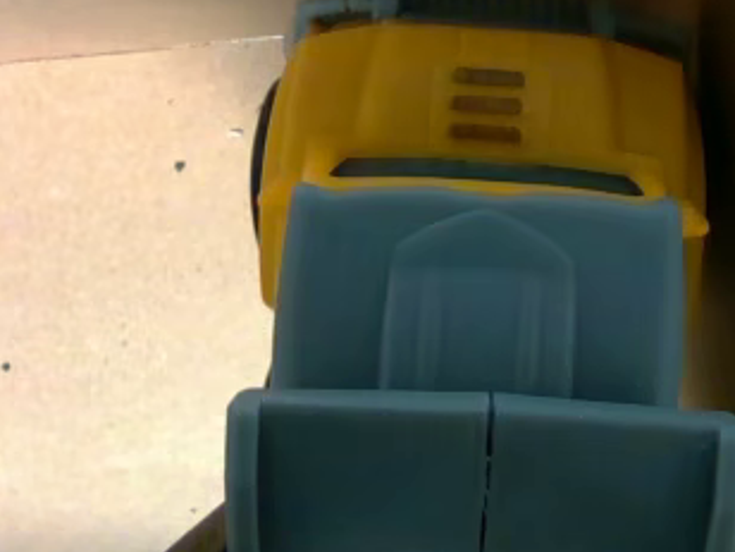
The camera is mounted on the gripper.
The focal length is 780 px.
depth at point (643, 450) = 6.4 cm
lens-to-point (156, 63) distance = 17.6 cm
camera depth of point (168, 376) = 18.6 cm
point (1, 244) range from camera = 18.8 cm
